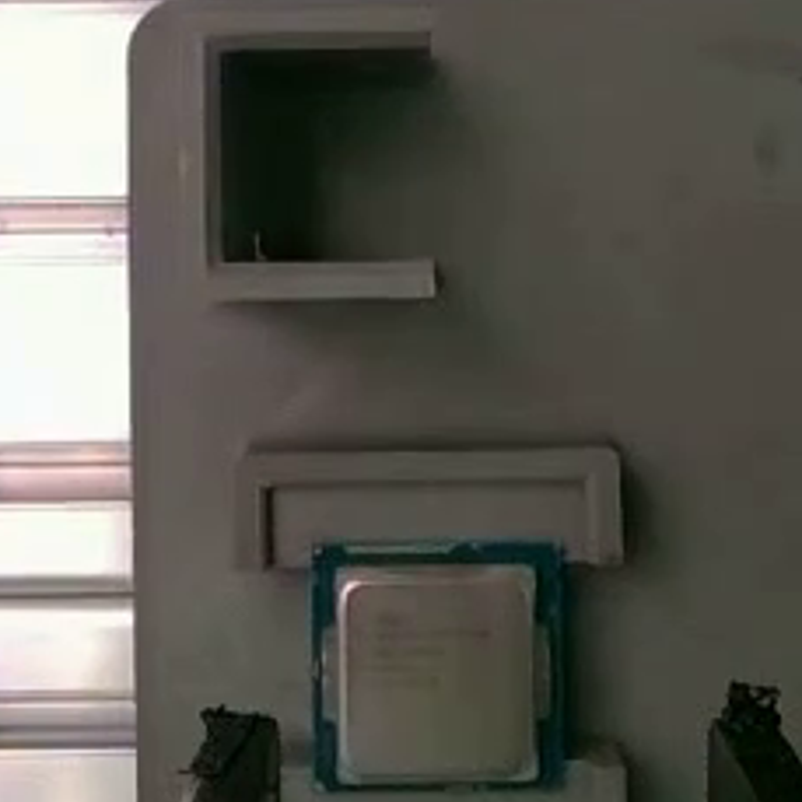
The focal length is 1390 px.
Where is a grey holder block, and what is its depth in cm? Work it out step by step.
Position in the image: (302, 499)
Endpoints: (239, 510), (617, 505)
Span in the image = sqrt((617 - 239)^2 + (510 - 505)^2) = 378 px
Actual span ≈ 5.7 cm
Distance = focal length * actual span / span in the image = 1390 * 5.7 / 378 = 21.0 cm
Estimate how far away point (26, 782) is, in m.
0.224
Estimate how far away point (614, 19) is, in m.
0.222
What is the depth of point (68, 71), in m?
0.227
